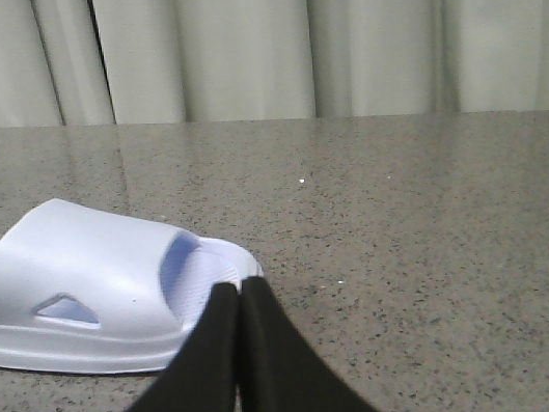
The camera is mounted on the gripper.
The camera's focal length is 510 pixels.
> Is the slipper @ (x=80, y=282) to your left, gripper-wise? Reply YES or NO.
YES
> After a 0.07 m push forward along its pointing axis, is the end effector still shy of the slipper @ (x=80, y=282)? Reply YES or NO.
YES
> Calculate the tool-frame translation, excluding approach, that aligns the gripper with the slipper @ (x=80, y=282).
left 0.074 m; down 0.058 m
